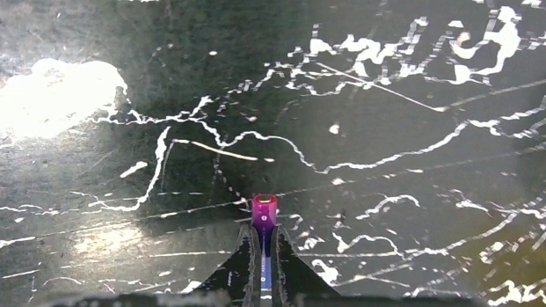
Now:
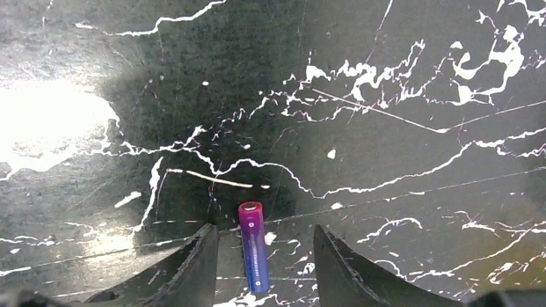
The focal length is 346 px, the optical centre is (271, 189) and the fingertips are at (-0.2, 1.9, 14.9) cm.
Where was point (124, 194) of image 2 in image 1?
[130, 164]
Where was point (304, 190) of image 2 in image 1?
[307, 164]
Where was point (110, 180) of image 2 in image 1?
[116, 149]
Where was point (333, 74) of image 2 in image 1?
[336, 48]
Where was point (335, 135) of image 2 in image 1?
[338, 110]
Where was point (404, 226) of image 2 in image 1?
[402, 204]
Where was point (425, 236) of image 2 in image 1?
[422, 214]
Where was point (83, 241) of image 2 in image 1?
[88, 211]
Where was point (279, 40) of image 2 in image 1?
[285, 12]
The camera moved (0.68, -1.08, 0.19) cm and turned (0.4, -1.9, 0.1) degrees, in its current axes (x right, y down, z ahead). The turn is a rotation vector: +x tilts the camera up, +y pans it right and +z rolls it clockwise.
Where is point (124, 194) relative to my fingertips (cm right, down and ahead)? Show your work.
In image 1: (130, 164)
Lens distortion: small
Without the rotation = (130, 164) rotated by (-0.4, 1.9, -0.1) degrees = (143, 167)
Shift in y = 167 − 194 = -27 px
Pixels from centre = 167 − 189 = -22 px
Depth = (focal length × move down − pixels from centre × move ahead) / shift = (346 × (-1.08) − (-22) × 0.19) / (-27) = (-373.68 − (-4.18)) / (-27) = -369.5 / (-27) = 13.7 cm
Right of the camera = (x − centre x) × depth / focal length = (124 − 271) × 13.7 / 346 = -5.8 cm
Down from the camera = (y − centre y) × depth / focal length = (194 − 189) × 13.7 / 346 = 0.2 cm
From the fingertips = (right, down, depth) − fingertips = (-5.8, 0.2, 13.7) − (-0.2, 1.9, 14.9) = (-5.6, -1.7, -1.2) cm
Between the fingers? no
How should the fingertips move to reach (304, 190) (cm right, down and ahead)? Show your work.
In image 1: (307, 164)
Lens distortion: small
Without the rotation = (307, 164) rotated by (-0.4, 1.9, -0.1) degrees = (319, 166)
Shift in y = 166 − 190 = -24 px
Pixels from centre = 166 − 189 = -23 px
Depth = (focal length × move down − pixels from centre × move ahead) / shift = (346 × (-1.08) − (-23) × 0.19) / (-24) = (-373.68 − (-4.37)) / (-24) = -369.31 / (-24) = 15.4 cm
Right of the camera = (x − centre x) × depth / focal length = (304 − 271) × 15.4 / 346 = 1.5 cm
Down from the camera = (y − centre y) × depth / focal length = (190 − 189) × 15.4 / 346 = 0.0 cm
From the fingertips = (right, down, depth) − fingertips = (1.5, 0.0, 15.4) − (-0.2, 1.9, 14.9) = (1.7, -1.9, 0.5) cm
Between the fingers? no
